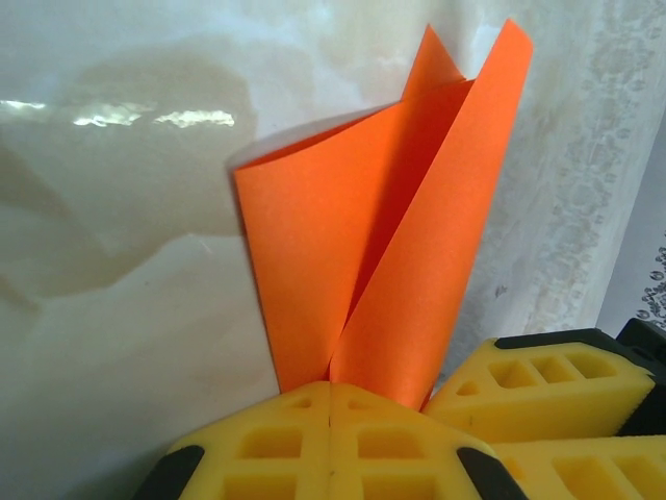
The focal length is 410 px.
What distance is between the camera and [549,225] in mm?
209

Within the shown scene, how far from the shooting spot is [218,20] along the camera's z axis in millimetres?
52

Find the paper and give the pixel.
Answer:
[354,271]

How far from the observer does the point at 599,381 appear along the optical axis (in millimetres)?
94

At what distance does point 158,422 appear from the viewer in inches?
2.51

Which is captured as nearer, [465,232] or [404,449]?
[404,449]

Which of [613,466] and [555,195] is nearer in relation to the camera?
[613,466]

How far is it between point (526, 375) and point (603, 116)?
0.670 feet

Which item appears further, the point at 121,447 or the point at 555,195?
the point at 555,195

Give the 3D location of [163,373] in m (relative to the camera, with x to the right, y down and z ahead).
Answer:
(-0.025, 0.018, 0.062)

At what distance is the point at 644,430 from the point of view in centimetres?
9.6

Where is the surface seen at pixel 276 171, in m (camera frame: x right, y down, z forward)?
(-0.008, -0.013, 0.065)

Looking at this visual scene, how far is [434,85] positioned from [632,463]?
0.086 metres

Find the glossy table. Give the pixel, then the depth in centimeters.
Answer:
[114,117], 4.7 centimeters

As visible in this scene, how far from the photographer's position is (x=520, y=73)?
11.0cm

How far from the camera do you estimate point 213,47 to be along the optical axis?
5.3 centimetres

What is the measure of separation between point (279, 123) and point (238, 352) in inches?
1.55

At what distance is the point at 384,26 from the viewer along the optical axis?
76mm

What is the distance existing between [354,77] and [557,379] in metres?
0.085
